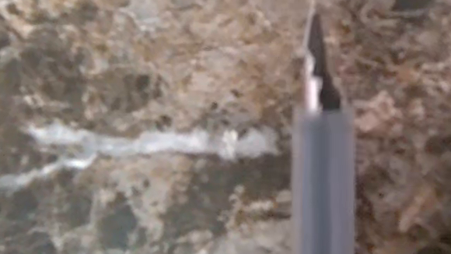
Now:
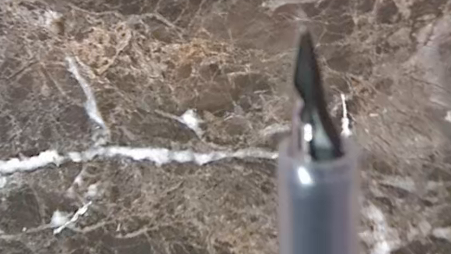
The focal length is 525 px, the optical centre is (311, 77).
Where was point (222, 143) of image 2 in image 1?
out of view
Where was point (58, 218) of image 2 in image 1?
out of view
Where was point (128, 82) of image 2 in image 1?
out of view
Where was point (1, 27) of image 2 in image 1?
out of view
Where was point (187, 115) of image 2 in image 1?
out of view
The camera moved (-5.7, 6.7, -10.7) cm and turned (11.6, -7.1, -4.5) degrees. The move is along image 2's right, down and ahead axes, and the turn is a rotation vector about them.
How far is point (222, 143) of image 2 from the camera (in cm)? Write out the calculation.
Same point in image 1: out of view, so can't triangulate
Depth ≈ 21.2 cm
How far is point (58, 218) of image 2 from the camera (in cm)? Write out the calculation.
Same point in image 1: out of view, so can't triangulate
Depth ≈ 22.5 cm
